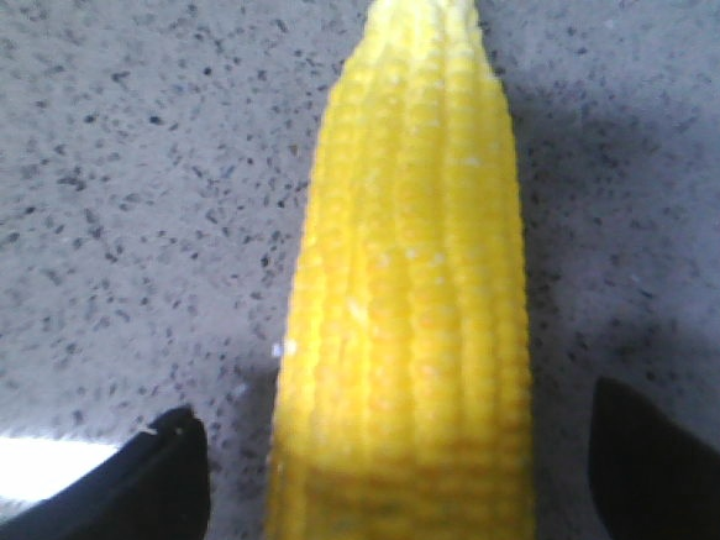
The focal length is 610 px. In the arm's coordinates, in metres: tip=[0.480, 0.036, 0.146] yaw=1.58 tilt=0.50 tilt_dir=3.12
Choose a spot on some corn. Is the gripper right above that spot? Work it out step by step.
Corn: pixel (399, 491)
Spot straight below the gripper: (407, 449)
Offset right in the picture: about -0.001 m
Offset up in the picture: about -0.005 m
Picture right, in the arm's axes = (cos(yaw), sin(yaw)) = (cos(1.58), sin(1.58)) = (-0.009, 1.000)
Picture up, in the arm's axes = (-sin(yaw), cos(yaw)) = (-1.000, -0.009)
Move = offset right * picture right + offset up * picture up = -0.001 * (-0.009, 1.000) + (-0.005) * (-1.000, -0.009) = (0.005, -0.001) m
New position = tip + move = (0.480, 0.036) + (0.005, -0.001) = (0.485, 0.035) m
Distance to move = sqrt(0.005^2 + (-0.001)^2) = 0.005 m
Lined up (within 0.02 m)? 0.005 < 0.02, so yes
